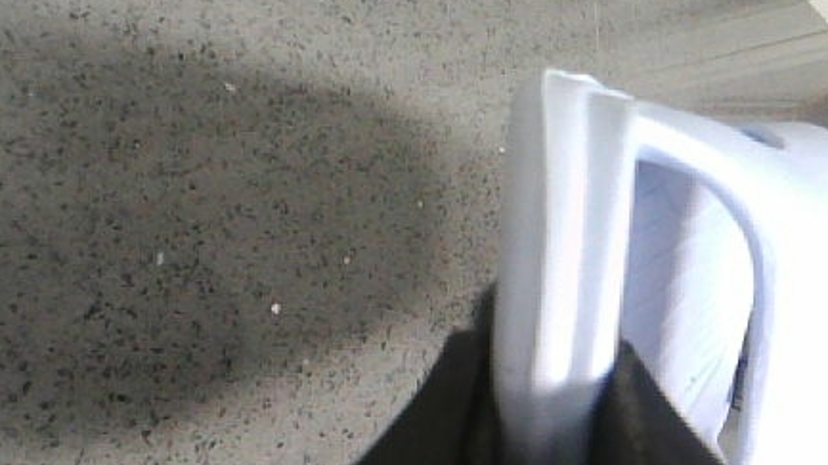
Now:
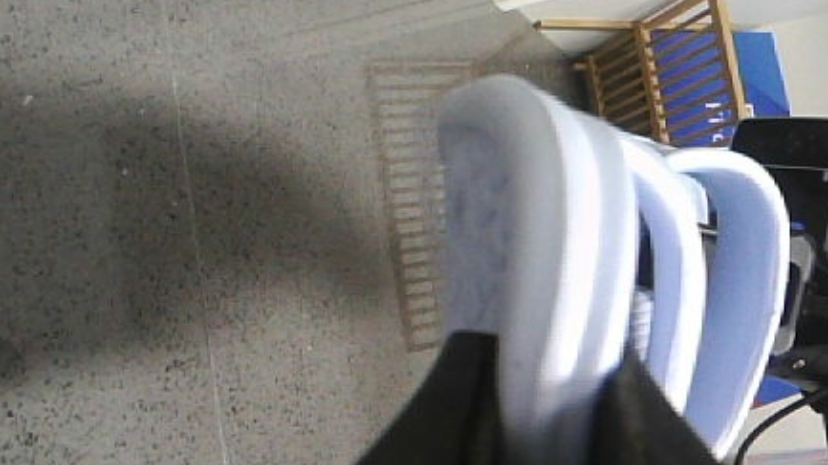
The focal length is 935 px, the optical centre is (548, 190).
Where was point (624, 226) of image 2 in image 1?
moved
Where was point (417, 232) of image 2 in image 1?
hidden
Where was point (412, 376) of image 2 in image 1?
hidden
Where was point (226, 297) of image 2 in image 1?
hidden
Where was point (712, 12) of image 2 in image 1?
out of view
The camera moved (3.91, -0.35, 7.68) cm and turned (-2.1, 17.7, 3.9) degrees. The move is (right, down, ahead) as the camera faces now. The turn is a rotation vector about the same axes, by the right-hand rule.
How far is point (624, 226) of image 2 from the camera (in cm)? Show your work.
Match in image 1: it moved, so can't triangulate
Estimated depth ~ 11.3 cm
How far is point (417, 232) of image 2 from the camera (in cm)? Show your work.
Match in image 1: hidden, so can't triangulate
Estimated depth ~ 74.7 cm
